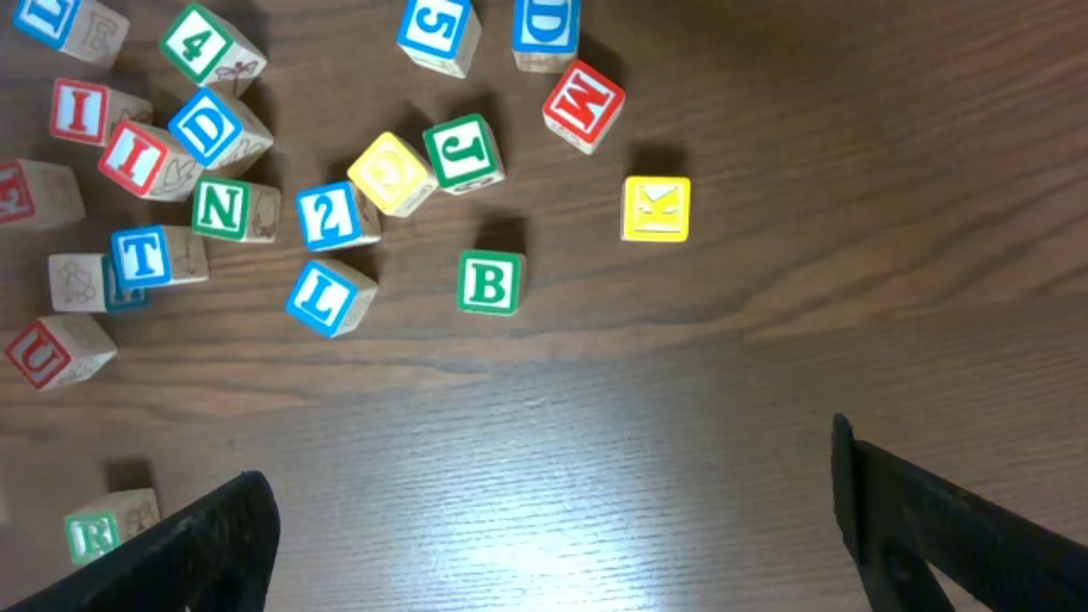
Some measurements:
If this photo were mirrored left-to-right, would the block near 583,104 appear on the left or right of the yellow cube near 391,172?
Left.
To put a marker next to the block near 583,104 on the side nearest the yellow cube near 391,172, should it go on the right or left of the block near 583,104 in the photo?
Left.
